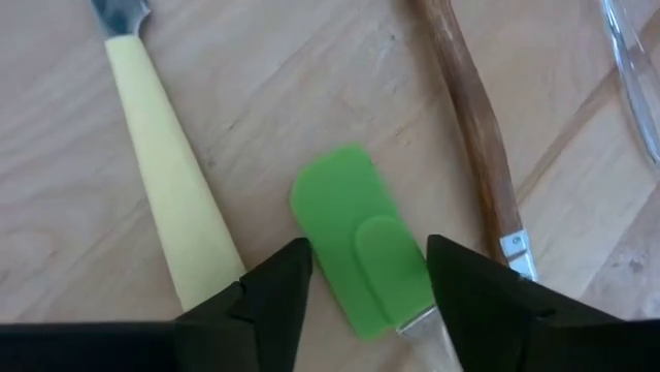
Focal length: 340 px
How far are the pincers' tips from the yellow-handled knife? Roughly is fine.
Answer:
About 60 millimetres.
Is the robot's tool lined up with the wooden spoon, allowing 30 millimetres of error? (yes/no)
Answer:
No.
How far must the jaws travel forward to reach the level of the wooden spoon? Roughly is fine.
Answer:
About 8 millimetres.
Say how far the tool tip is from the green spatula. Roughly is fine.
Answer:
About 11 millimetres.
